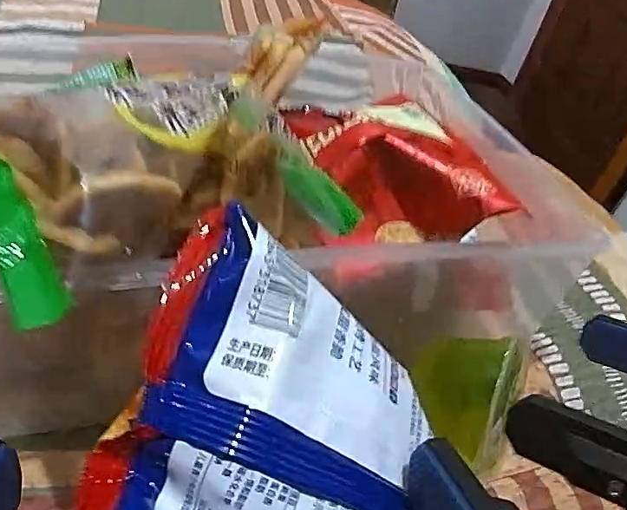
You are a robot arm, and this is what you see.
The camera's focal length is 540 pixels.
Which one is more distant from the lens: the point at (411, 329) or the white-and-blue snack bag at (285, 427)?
point at (411, 329)

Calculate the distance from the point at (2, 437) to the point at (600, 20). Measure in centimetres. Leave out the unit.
232.5

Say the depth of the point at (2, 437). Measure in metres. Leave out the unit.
0.142

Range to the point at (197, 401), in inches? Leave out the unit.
3.8

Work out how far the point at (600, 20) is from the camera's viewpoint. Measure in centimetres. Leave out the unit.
178.8

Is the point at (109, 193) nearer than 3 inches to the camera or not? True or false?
False

